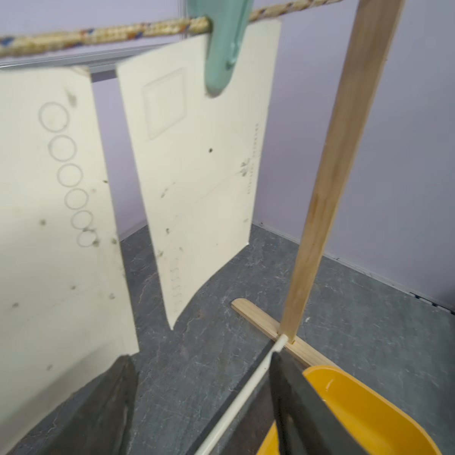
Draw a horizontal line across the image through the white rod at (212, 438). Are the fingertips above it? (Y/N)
Y
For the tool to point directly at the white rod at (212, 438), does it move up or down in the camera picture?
down
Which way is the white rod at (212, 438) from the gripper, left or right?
right
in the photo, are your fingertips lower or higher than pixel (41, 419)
higher
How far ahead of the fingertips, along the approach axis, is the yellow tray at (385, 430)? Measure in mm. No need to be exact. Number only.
122
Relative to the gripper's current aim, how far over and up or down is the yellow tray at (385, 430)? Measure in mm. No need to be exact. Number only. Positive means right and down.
[+246, +289]
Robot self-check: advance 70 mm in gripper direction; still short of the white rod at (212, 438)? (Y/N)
Y
